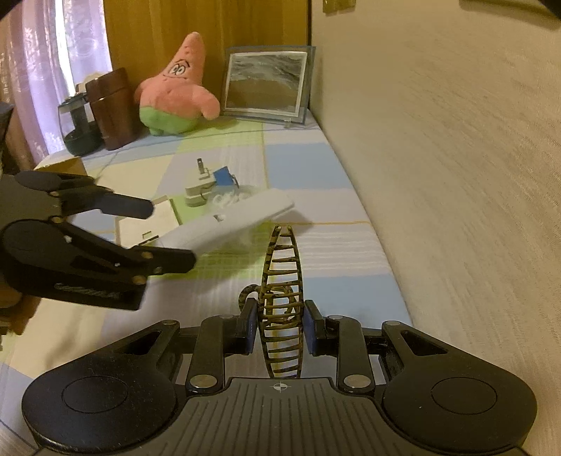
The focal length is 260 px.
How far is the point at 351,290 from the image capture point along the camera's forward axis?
0.230 meters

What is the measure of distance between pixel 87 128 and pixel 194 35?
0.350 metres

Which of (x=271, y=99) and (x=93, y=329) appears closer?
(x=93, y=329)

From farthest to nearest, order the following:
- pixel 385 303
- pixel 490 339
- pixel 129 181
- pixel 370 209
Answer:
pixel 129 181, pixel 370 209, pixel 385 303, pixel 490 339

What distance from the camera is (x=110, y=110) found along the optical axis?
45.4 cm

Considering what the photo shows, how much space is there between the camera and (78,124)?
1.543ft

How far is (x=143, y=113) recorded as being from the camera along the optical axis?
471 mm

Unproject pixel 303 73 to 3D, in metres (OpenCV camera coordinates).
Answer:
(0.049, -0.329, 0.435)

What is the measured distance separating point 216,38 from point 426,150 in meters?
0.552

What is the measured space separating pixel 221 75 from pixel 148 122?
0.205 m

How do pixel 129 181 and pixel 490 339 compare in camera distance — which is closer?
pixel 490 339

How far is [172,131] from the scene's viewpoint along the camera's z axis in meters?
0.494

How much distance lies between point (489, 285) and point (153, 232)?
32.9 cm

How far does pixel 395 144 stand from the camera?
221mm

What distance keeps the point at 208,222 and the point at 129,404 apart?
198 millimetres

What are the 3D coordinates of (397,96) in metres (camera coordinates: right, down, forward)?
(0.109, -0.134, 0.196)

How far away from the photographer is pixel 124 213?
0.201 meters

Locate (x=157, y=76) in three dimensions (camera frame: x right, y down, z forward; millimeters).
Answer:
(-267, -365, 450)

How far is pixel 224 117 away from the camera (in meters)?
0.559

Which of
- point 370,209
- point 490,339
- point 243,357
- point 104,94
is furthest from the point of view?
point 104,94

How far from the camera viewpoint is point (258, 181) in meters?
0.361

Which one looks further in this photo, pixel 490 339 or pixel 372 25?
pixel 372 25

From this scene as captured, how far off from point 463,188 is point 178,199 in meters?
0.330
